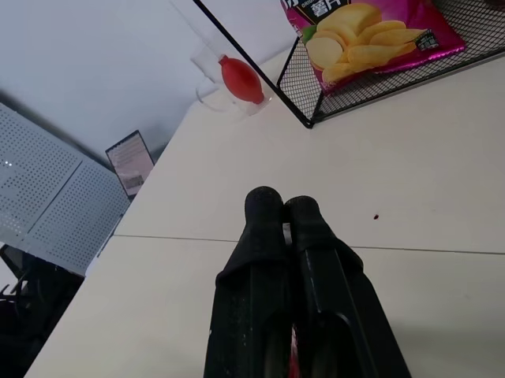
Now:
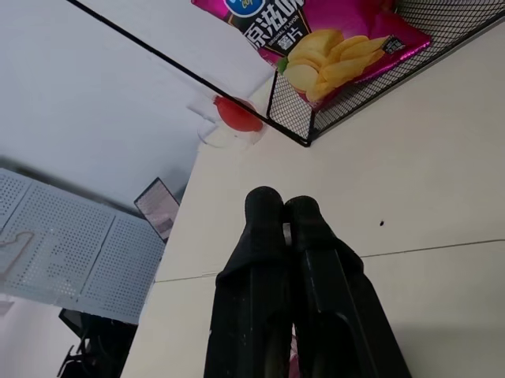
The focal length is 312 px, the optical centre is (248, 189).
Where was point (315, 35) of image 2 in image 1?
[353, 7]
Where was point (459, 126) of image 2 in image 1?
[478, 136]
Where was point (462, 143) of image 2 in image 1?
[479, 153]
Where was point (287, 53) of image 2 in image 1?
[318, 22]
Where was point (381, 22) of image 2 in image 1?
[423, 12]
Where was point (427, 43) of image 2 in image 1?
[460, 48]
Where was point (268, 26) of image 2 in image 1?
out of view
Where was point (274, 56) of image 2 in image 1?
[303, 21]
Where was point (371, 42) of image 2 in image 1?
[407, 31]
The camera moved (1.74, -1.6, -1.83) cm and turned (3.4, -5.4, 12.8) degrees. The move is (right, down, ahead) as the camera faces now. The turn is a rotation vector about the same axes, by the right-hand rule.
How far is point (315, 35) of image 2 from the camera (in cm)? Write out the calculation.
In image 1: (353, 7)
Lens distortion: small
Without the rotation = (353, 7) rotated by (-3.4, 5.4, -12.8) degrees = (341, 4)
Shift in y = 4 - 35 = -31 px
Pixels from centre = 4 - 189 = -185 px
Depth = (focal length * move down - pixels from centre * move ahead) / shift = (312 * (-1.6) - (-185) * (-1.83)) / (-31) = (-499.2 - 338.55) / (-31) = -837.75 / (-31) = 27.0 cm
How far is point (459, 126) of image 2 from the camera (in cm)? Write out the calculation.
In image 1: (478, 136)
Lens distortion: small
Without the rotation = (478, 136) rotated by (-3.4, 5.4, -12.8) degrees = (506, 96)
Shift in x = 506 - 459 = 47 px
Pixels from centre = 506 - 248 = 258 px
Depth = (focal length * move right - pixels from centre * move ahead) / shift = (312 * 1.74 - 258 * (-1.83)) / 47 = (542.88 - (-472.14)) / 47 = 1015.02 / 47 = 21.6 cm
